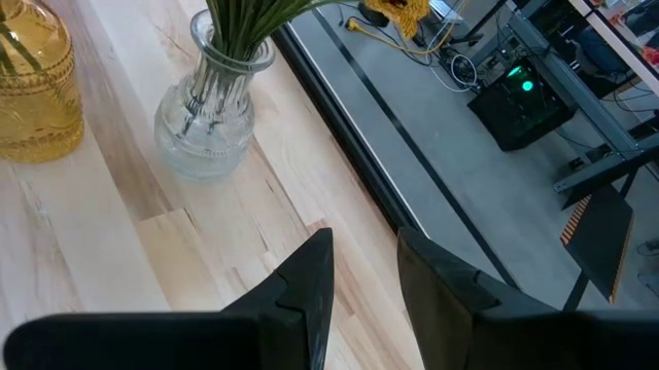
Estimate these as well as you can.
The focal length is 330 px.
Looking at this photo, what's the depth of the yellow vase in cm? 21.4
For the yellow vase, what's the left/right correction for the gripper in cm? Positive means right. -20.0
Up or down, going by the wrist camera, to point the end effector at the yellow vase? up
